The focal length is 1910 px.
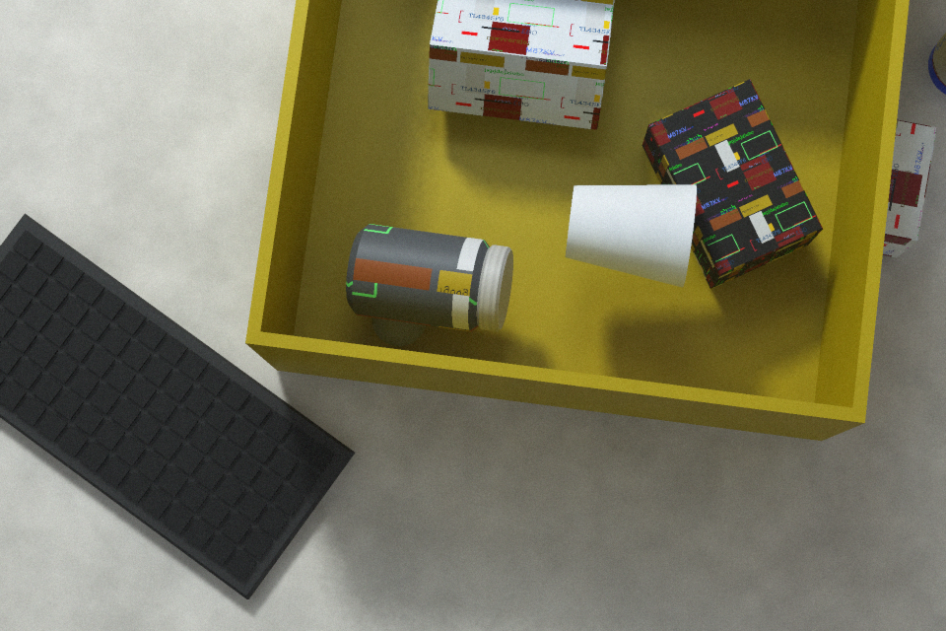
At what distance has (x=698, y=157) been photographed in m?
1.342

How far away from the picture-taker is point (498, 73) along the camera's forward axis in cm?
134.3

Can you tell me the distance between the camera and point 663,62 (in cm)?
142.2

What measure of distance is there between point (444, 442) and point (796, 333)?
0.268 metres

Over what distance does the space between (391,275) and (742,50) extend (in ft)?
1.077

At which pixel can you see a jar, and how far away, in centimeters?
(429, 278), 130.2 centimeters

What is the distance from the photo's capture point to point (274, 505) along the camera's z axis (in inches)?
54.05

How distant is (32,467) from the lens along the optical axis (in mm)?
1394

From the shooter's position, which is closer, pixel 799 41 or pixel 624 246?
pixel 624 246

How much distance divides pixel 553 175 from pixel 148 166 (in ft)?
0.988

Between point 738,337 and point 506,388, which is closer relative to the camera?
point 506,388

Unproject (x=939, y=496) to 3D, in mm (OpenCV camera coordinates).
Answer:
(337, 130, 1379)

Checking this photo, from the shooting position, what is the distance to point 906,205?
133.3 cm

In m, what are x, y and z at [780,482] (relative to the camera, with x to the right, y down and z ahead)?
(0.223, 0.121, 1.382)

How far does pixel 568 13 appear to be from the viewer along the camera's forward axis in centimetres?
135.0

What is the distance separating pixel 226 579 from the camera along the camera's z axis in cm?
136.7

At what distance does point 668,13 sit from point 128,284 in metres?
0.449

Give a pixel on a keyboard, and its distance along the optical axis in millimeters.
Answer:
[154,413], 1380 millimeters
